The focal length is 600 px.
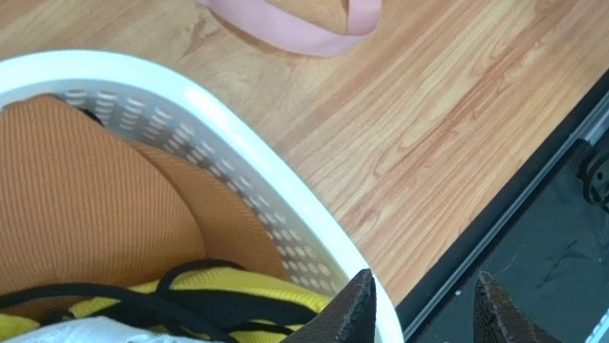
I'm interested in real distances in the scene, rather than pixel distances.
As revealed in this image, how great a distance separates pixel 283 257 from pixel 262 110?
0.088m

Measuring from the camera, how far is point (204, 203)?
298 millimetres

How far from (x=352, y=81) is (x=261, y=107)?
60 millimetres

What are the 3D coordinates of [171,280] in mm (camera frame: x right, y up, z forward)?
(-53, -46, 260)

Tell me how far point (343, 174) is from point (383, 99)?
0.183 ft

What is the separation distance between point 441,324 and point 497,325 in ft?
1.019

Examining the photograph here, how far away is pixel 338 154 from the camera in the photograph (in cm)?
37.7

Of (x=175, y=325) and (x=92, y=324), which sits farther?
(x=175, y=325)

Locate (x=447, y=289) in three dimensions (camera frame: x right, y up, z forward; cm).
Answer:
(9.8, -8.2, 40.1)

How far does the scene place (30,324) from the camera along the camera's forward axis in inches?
10.04

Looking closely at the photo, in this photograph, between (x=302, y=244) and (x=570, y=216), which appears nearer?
(x=302, y=244)

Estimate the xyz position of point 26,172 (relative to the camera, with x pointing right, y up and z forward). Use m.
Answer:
(-0.108, -0.001, 0.263)

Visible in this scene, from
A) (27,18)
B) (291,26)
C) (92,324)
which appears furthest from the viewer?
(291,26)

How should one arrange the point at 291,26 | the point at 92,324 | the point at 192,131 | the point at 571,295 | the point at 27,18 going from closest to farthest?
the point at 92,324
the point at 192,131
the point at 27,18
the point at 291,26
the point at 571,295

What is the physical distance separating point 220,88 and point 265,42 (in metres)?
0.038

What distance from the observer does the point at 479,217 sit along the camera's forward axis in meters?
0.409

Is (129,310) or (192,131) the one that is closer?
(129,310)

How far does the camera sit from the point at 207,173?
0.292 m

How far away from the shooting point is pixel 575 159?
431 millimetres

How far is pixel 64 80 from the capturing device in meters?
0.253

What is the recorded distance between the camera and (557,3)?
428 mm

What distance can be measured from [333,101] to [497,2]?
144mm

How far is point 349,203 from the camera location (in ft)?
1.242
